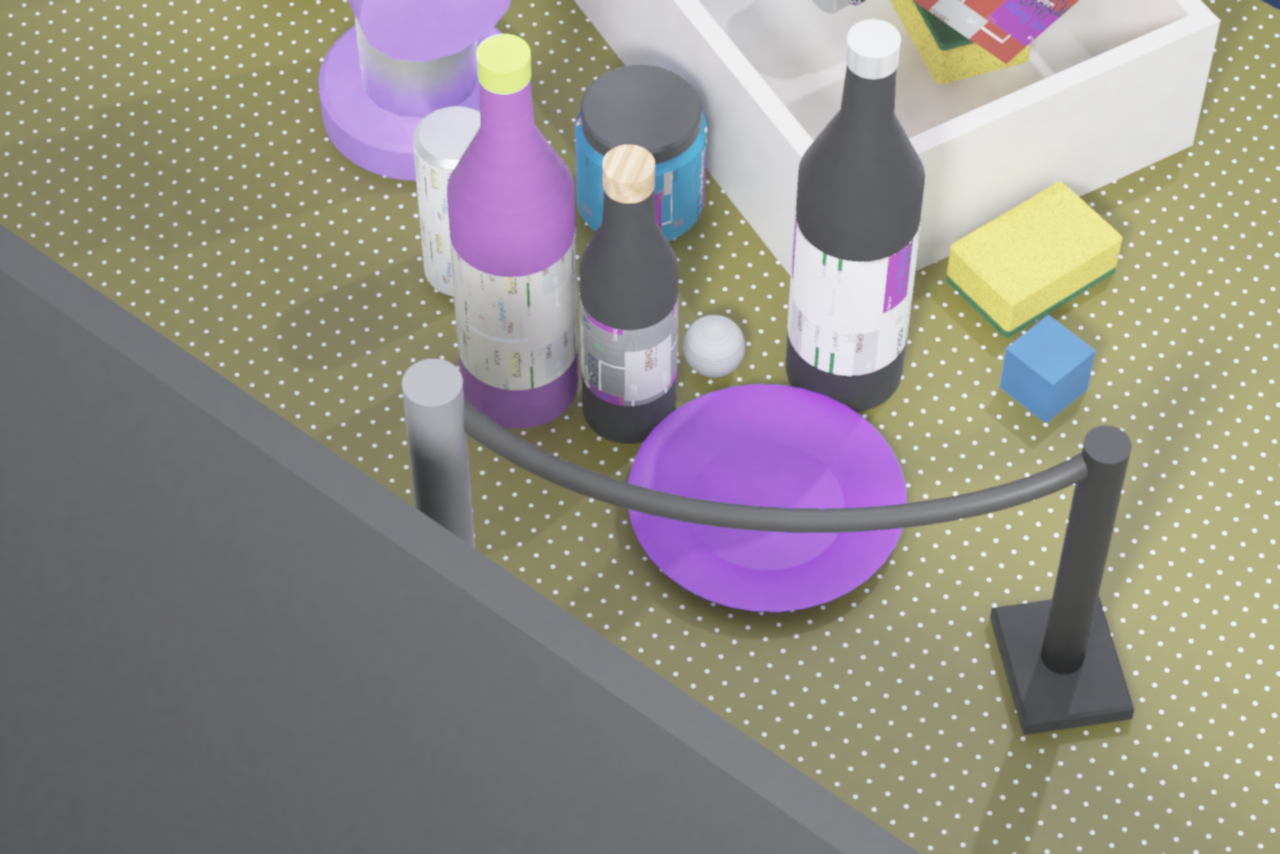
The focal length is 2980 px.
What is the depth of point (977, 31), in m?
1.98
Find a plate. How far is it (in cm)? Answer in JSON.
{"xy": [769, 469], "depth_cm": 187.1}
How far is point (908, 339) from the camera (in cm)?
193.9
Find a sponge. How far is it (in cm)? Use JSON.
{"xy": [1033, 259], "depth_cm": 193.1}
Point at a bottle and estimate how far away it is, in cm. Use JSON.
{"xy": [513, 253], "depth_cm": 175.7}
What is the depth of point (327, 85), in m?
2.03
